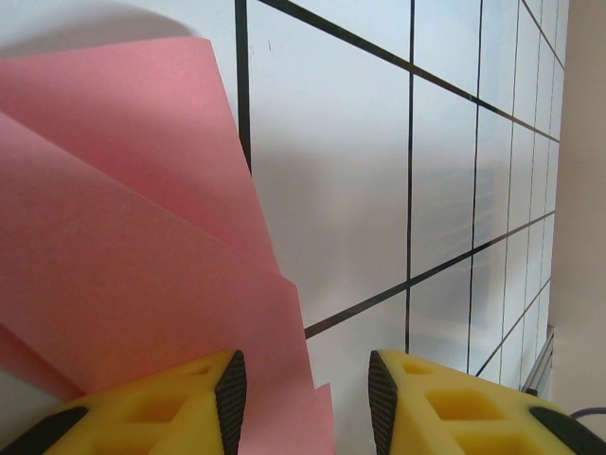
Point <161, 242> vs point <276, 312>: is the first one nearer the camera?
yes

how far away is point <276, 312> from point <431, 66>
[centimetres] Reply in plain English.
The distance is about 14.8 centimetres.

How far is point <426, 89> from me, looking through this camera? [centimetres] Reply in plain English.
The camera is 18.2 centimetres from point <426, 89>.

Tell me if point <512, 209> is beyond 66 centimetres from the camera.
no

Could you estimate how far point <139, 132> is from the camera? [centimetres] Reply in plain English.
7.7 centimetres from the camera.

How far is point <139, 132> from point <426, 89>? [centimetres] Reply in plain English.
It's about 14.9 centimetres.

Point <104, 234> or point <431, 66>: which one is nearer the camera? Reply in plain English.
Looks like point <104, 234>.

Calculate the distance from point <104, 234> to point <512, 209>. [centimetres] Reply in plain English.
Around 35.3 centimetres.

